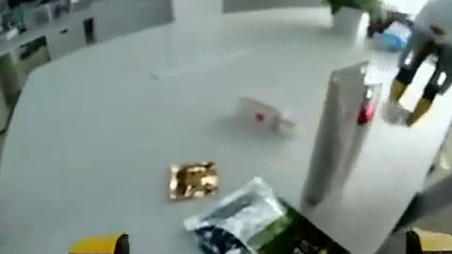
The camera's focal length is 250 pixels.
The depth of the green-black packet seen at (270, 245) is 24 centimeters.
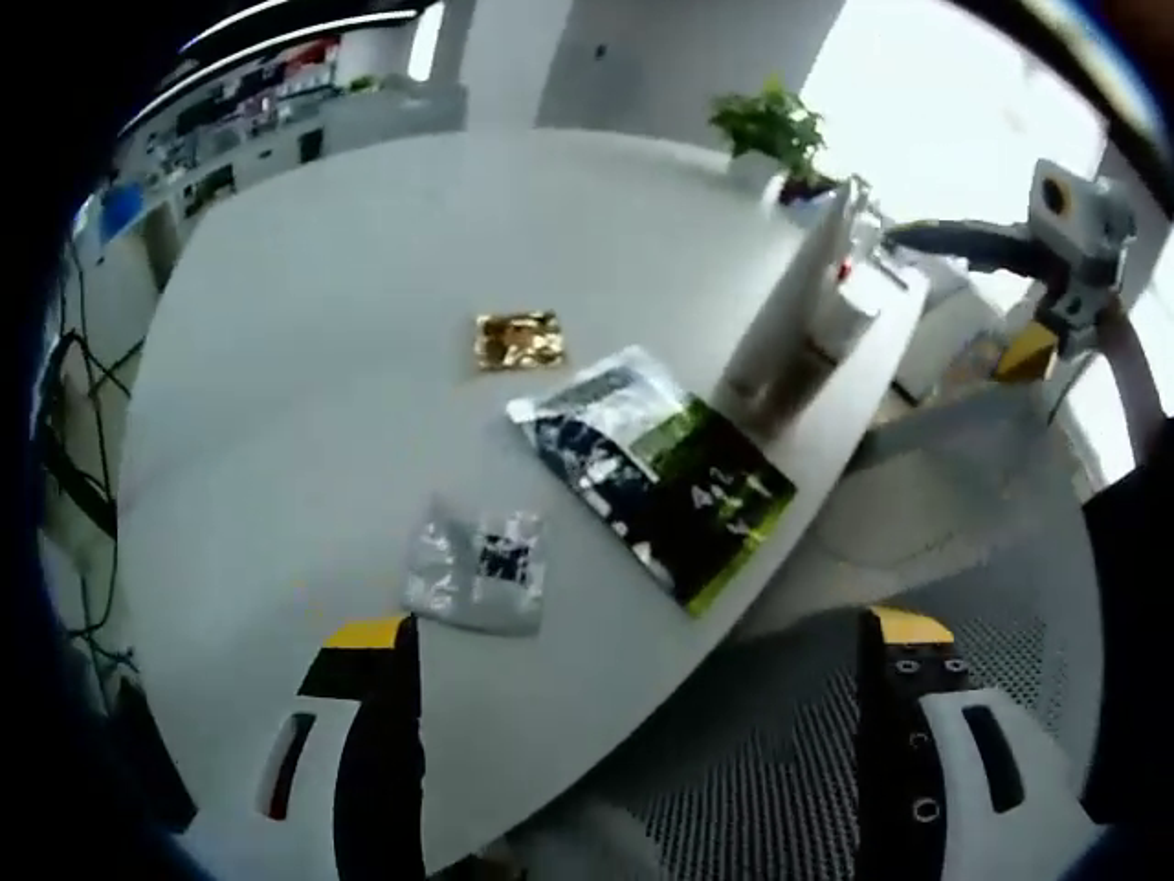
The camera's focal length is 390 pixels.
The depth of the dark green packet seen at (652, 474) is 22 centimeters.
